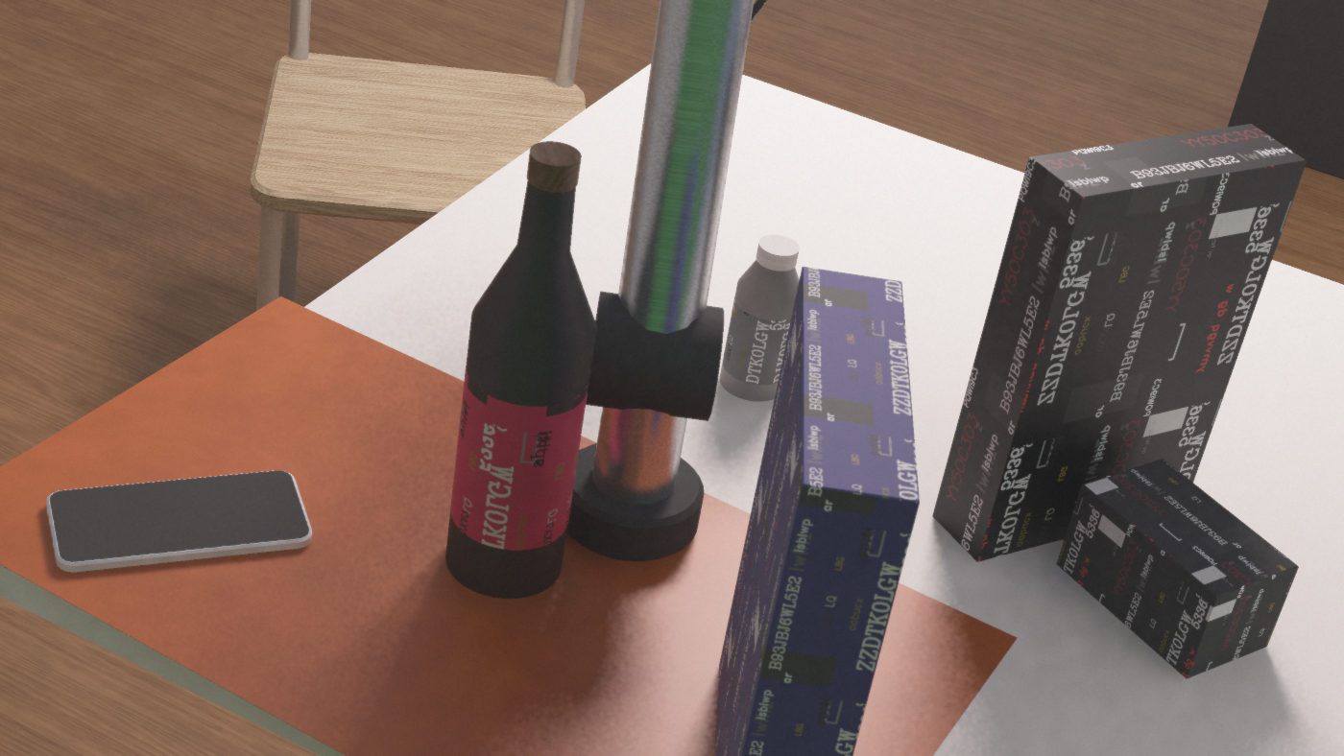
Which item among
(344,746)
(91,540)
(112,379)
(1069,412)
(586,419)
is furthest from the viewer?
(112,379)

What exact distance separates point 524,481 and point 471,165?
153.2 centimetres

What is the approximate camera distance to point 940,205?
185.6cm

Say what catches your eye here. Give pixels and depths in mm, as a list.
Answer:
- phone (177,520): 1325 mm

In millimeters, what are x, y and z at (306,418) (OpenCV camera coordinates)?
(-256, 29, 1451)

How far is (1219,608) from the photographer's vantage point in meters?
1.324

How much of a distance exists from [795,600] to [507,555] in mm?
339

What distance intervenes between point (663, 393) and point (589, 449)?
0.396 feet

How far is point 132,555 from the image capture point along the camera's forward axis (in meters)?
1.291

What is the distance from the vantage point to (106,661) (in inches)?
99.75

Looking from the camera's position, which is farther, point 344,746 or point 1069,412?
point 1069,412

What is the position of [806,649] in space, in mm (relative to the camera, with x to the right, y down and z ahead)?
(66, 134, 1021)

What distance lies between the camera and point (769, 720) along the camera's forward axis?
104.7 centimetres

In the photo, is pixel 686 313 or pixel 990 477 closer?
pixel 686 313

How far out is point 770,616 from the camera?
1.022m

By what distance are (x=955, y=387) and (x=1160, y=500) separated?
25.2 cm

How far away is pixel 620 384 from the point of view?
51.27 inches

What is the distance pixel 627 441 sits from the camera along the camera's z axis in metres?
1.340
